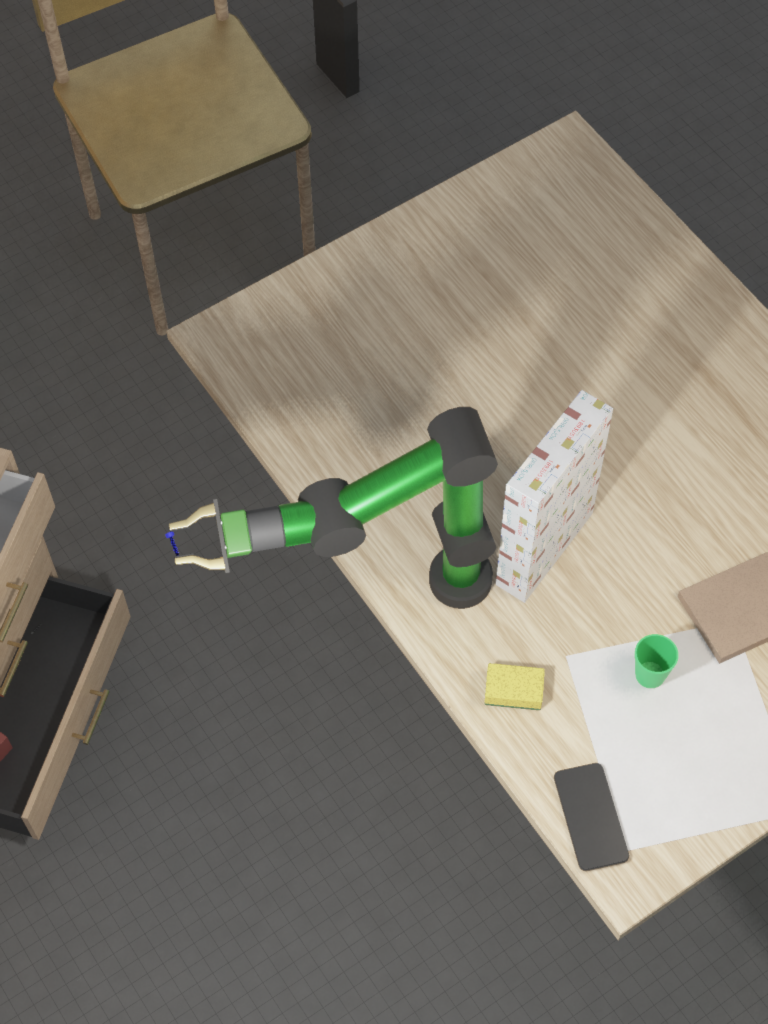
(1) hey which is further back, the spot at (383, 645) or the spot at (751, 39)
A) the spot at (751, 39)
B) the spot at (383, 645)
Solution: A
(2) Estimate the distance from the camera to the box @ (552, 495).
A) 136 centimeters
B) 471 centimeters
C) 253 centimeters
D) 876 centimeters
Solution: C
(3) What's the z-distance of the sponge @ (514, 686) from the camera?
A) 398 centimeters
B) 597 centimeters
C) 265 centimeters
D) 897 centimeters
Solution: C
(4) Find the distance between the spot at (234, 470) and the camera.
A) 382 centimeters
B) 757 centimeters
Solution: A
(5) How far away does the cup @ (654, 660) sit from the point where this was shot?
A) 1227 centimeters
B) 575 centimeters
C) 270 centimeters
Solution: C
